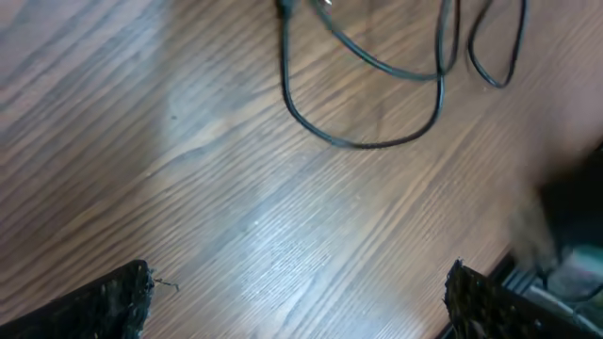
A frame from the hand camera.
**Question:** how far between the surface at 317,187 and the surface at 310,120
a. 10.6 centimeters b. 5.8 centimeters
**Answer:** b.

**Question:** how far between the surface at 327,104 and the surface at 485,182
a. 13.1 centimeters b. 23.8 centimeters
**Answer:** b.

**Question:** how far between the surface at 73,165 and the surface at 443,79
a. 9.5 centimeters b. 31.7 centimeters c. 17.3 centimeters d. 5.2 centimeters
**Answer:** b.

**Question:** The surface at 73,165 — depth?
a. 12.0 centimeters b. 18.5 centimeters
**Answer:** b.

**Question:** If I'm looking through this camera, how far away is the surface at 310,120?
a. 41.6 centimeters b. 69.3 centimeters c. 24.9 centimeters d. 115.5 centimeters
**Answer:** c.

**Question:** How much greater is the camera distance to the surface at 485,182 than to the surface at 346,176?
a. 8.9 centimeters b. 5.1 centimeters
**Answer:** a.

